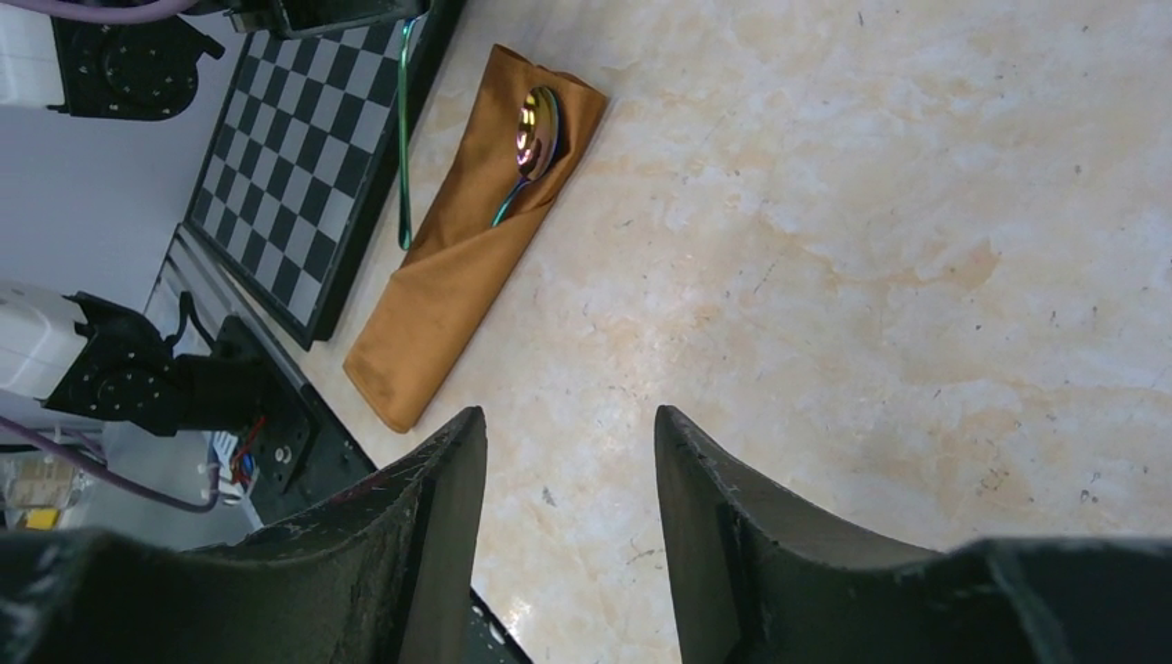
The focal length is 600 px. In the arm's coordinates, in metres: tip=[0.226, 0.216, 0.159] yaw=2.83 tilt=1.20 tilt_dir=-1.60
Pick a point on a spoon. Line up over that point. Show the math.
Spoon: at (539, 127)
Going straight down, the gripper lands at: (765, 446)
Gap right in the picture ≈ -0.107 m
Gap up in the picture ≈ 0.181 m
Picture right, in the arm's axes = (cos(yaw), sin(yaw)) = (cos(2.83), sin(2.83)) = (-0.952, 0.307)
Picture up, in the arm's axes = (-sin(yaw), cos(yaw)) = (-0.307, -0.952)
Move = gap right × picture right + gap up × picture up = -0.107 × (-0.952, 0.307) + 0.181 × (-0.307, -0.952) = (0.046, -0.205) m
Target = tip + move = (0.226, 0.216) + (0.046, -0.205) = (0.272, 0.011) m
Length of the move = √(0.046² + (-0.205)²) = 0.210 m
Lined up before moving (within 0.02 m)? 0.210 ≥ 0.02, so no
